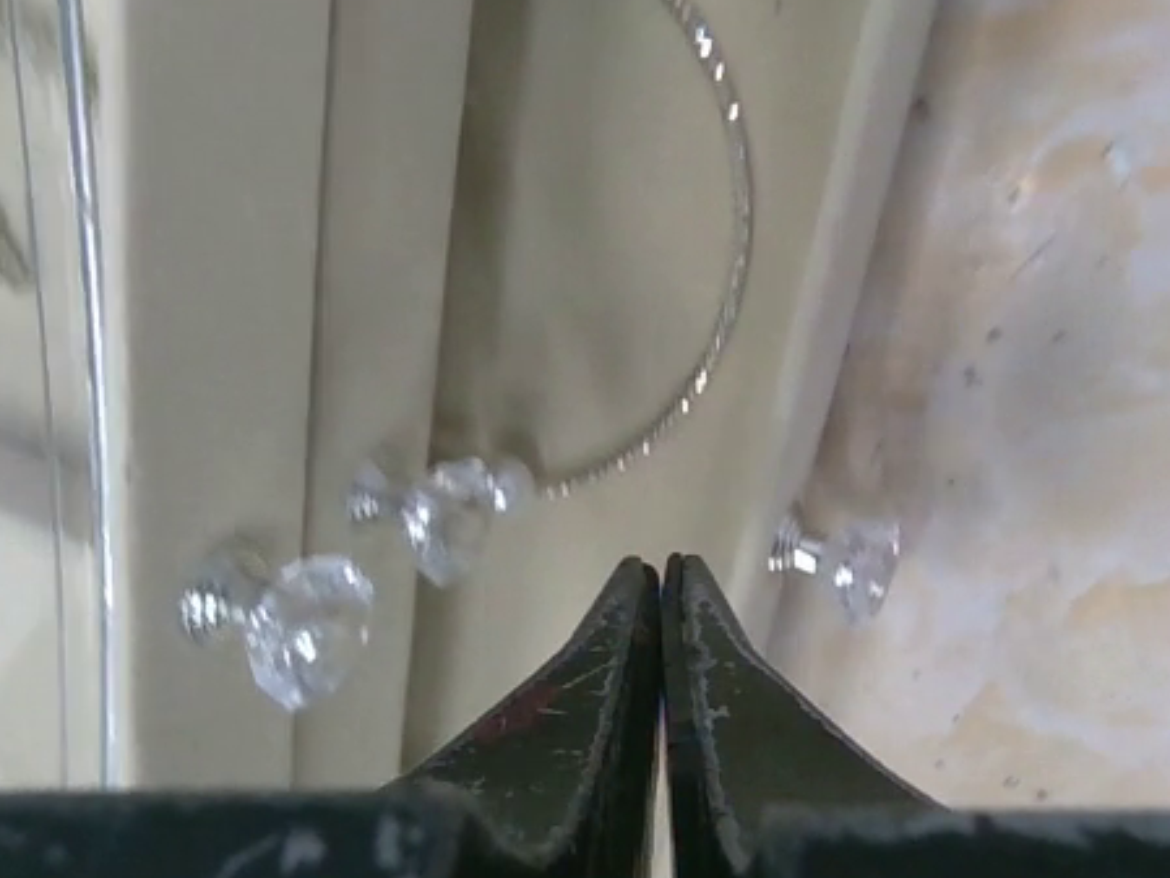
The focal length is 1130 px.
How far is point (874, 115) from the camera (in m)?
0.179
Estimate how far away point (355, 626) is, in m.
0.189
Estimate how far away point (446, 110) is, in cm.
18.2
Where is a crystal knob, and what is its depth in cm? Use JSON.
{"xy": [298, 610], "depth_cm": 17.6}
